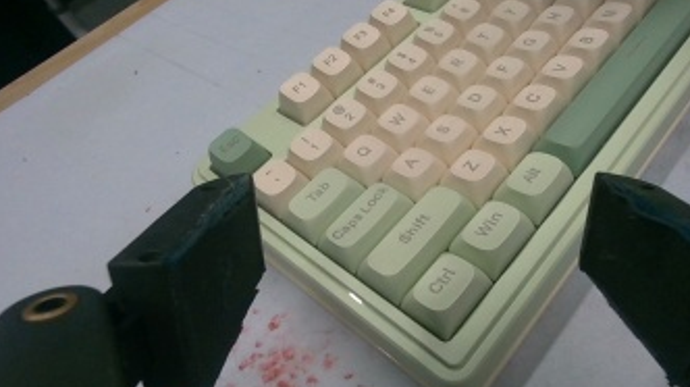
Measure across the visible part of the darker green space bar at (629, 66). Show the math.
True size ≈ 1.7 cm
Edges: (613, 53), (649, 82)
Apparent size = √((649 - 613)² + (82 - 53)²) = 46 px
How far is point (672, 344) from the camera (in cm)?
8.0
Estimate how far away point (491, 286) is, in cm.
13.4
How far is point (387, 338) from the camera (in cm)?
13.2
